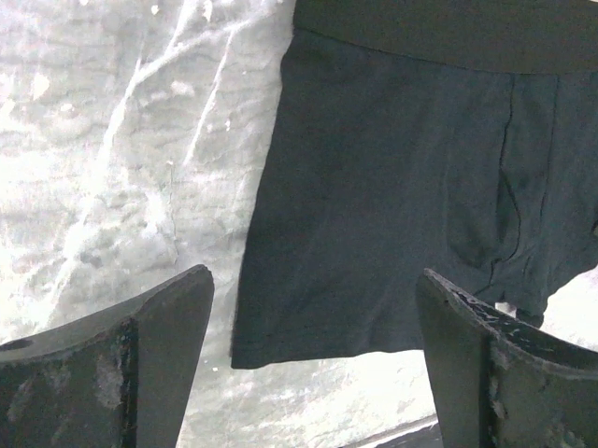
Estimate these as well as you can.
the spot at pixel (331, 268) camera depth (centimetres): 22.5
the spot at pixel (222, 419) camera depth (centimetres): 22.1
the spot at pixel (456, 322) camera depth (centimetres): 9.7
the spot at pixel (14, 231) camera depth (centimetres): 15.7
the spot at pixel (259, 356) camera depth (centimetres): 21.9
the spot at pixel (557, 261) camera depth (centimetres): 32.2
